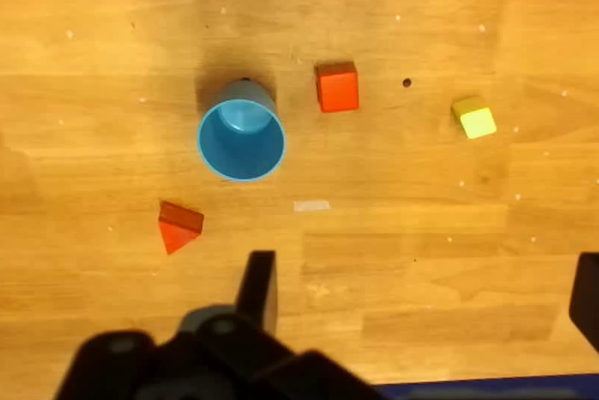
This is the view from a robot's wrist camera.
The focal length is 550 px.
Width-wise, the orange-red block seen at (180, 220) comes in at 4.5 cm.
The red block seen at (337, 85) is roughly 3.9 cm across.
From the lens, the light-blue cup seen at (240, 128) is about 57.2 cm away.
